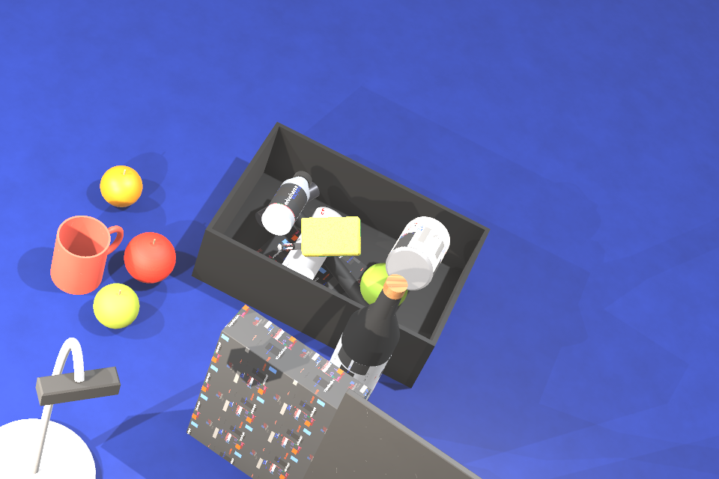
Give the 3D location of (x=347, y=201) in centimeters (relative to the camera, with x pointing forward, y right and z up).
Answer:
(239.0, -1.9, 6.2)

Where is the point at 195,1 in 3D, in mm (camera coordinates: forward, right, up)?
(2622, -293, 426)

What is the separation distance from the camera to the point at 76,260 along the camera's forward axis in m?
2.115

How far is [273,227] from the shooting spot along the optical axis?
2238 mm

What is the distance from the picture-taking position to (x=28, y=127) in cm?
234.9

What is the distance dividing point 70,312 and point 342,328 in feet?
1.325

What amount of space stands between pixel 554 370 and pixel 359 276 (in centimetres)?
34.5

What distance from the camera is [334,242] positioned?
2.205 metres

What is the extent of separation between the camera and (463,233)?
2338mm

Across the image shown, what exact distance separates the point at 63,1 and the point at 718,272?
1.235 metres

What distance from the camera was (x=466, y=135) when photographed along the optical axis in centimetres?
259.9

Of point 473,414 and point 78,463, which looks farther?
point 473,414

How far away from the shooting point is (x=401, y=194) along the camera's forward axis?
7.648ft

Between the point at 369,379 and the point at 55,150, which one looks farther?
the point at 55,150

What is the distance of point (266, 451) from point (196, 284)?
349 mm

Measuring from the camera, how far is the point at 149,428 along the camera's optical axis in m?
2.080

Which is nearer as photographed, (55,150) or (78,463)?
(78,463)
